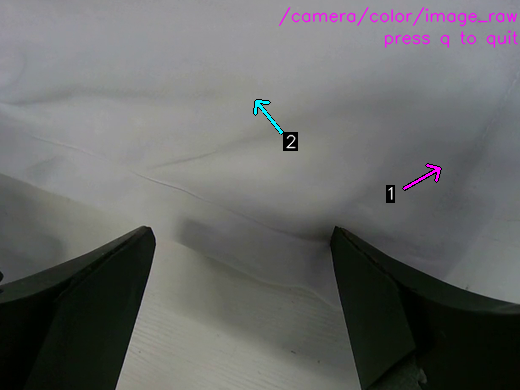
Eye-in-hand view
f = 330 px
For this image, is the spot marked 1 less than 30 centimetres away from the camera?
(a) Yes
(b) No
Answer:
a
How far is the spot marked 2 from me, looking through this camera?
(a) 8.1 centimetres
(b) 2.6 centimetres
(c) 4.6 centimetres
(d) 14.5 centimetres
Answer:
d
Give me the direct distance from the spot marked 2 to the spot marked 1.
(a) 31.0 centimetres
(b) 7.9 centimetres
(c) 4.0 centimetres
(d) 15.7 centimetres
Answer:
b
